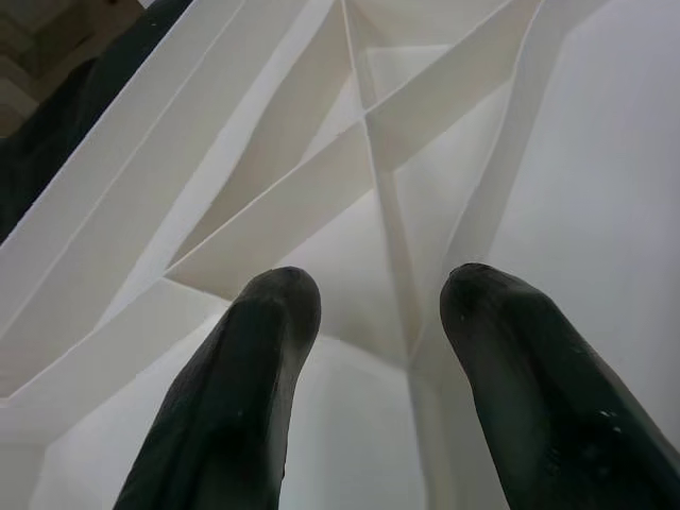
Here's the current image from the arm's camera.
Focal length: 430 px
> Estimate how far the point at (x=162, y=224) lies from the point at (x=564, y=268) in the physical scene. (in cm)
The estimated distance from the point at (x=162, y=224) to the point at (x=564, y=268) is 18.2cm.
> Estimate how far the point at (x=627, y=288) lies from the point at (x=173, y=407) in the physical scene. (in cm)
The estimated distance from the point at (x=627, y=288) to the point at (x=173, y=407) is 11.7cm.
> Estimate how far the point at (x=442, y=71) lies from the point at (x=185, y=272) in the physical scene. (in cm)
The estimated distance from the point at (x=442, y=71) to the point at (x=185, y=272) is 12.0cm.
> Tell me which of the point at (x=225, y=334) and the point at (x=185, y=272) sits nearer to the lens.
Of the point at (x=225, y=334) and the point at (x=185, y=272), the lower depth value goes to the point at (x=225, y=334).
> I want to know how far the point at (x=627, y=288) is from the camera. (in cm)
Looking through the camera, the point at (x=627, y=288) is about 11.6cm away.
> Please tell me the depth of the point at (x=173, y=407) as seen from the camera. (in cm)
In camera coordinates, the point at (x=173, y=407) has a depth of 6.2cm.
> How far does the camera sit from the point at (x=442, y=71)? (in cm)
The z-distance from the camera to the point at (x=442, y=71) is 15.7cm.
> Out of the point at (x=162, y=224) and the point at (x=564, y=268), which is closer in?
From the camera's viewpoint, the closer of the point at (x=162, y=224) and the point at (x=564, y=268) is the point at (x=564, y=268).
